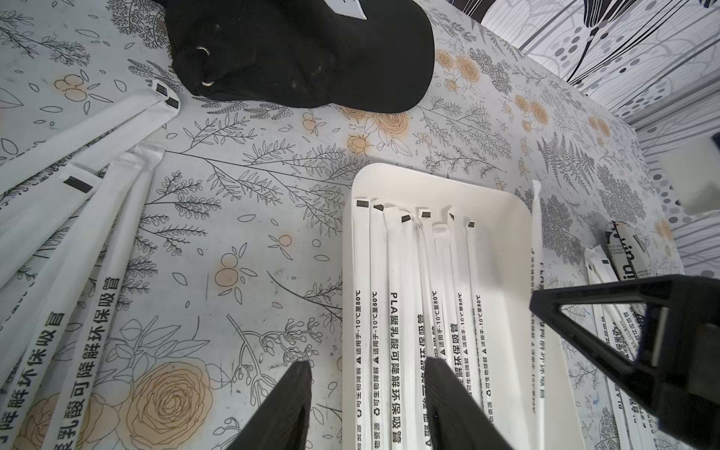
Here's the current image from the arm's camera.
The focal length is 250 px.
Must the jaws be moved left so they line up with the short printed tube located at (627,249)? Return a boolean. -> False
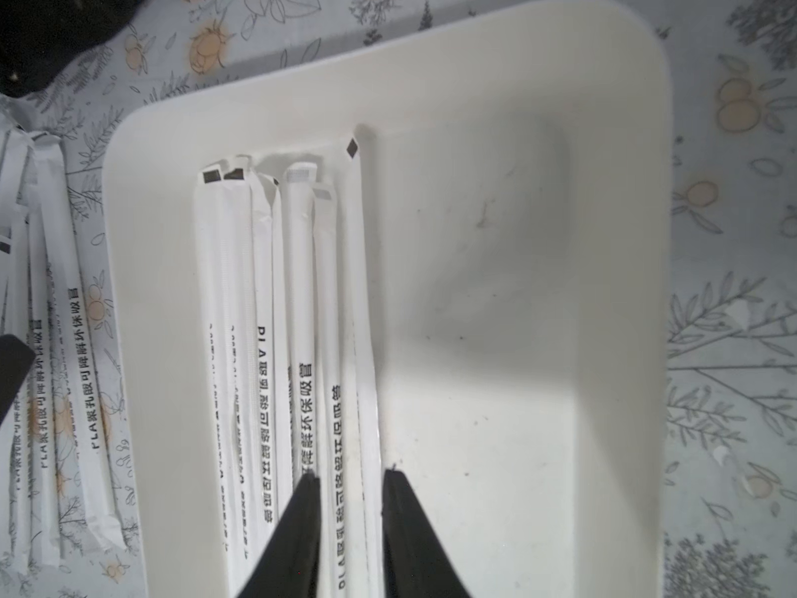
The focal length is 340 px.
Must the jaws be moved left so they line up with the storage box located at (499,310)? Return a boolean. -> False
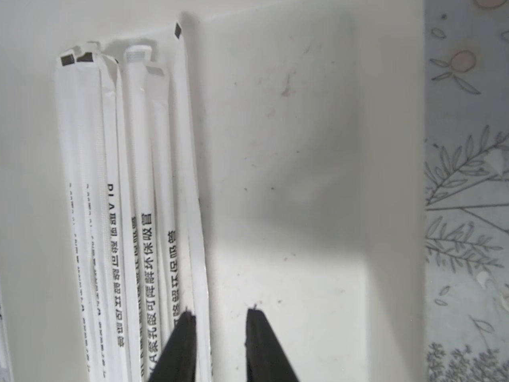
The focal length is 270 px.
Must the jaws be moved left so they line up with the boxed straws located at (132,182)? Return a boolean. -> True
